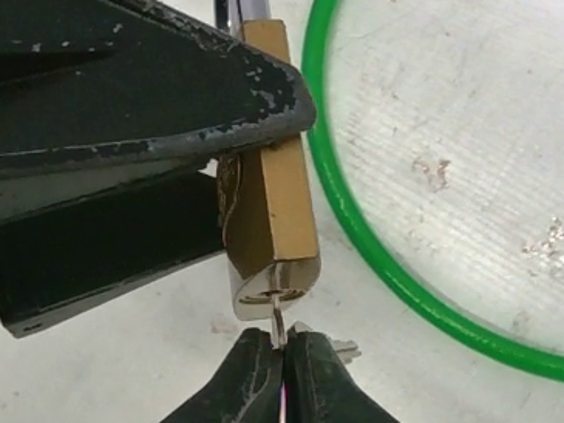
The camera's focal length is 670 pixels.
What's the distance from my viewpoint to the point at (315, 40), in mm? 352
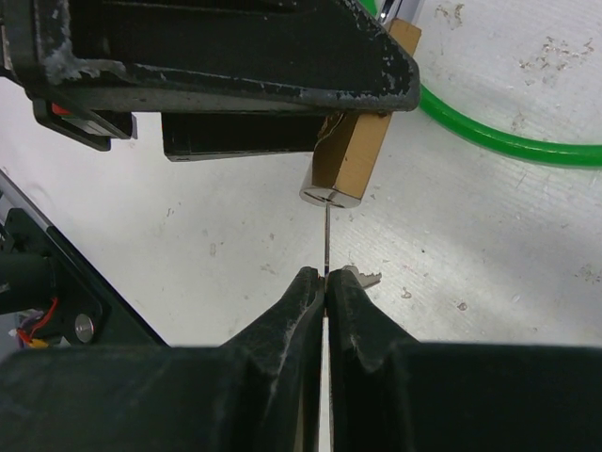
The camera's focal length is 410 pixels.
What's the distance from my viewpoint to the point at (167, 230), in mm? 390
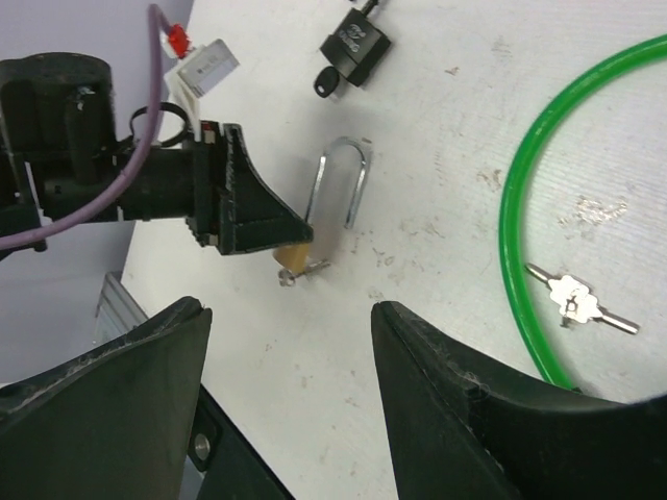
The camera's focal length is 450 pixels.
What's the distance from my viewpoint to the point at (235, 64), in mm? 333
